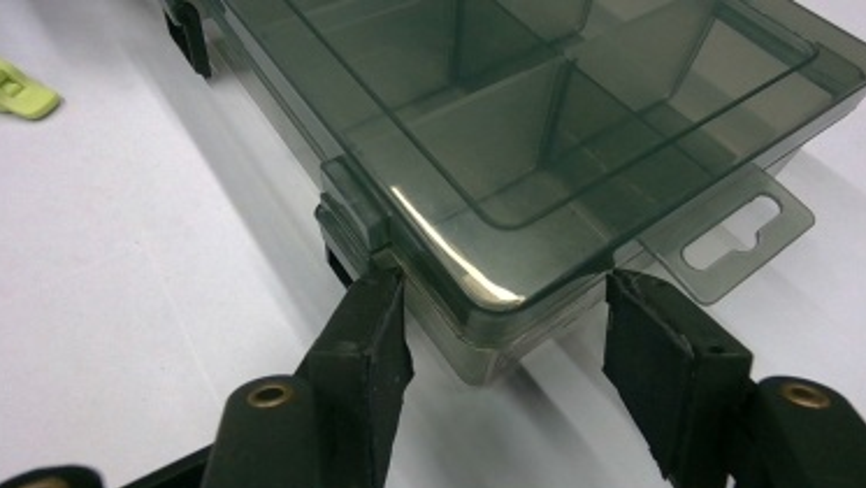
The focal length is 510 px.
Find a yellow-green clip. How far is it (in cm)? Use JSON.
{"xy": [10, 91], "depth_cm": 16.0}
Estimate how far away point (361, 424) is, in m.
0.067
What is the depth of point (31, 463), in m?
0.112
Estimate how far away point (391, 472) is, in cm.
11.5
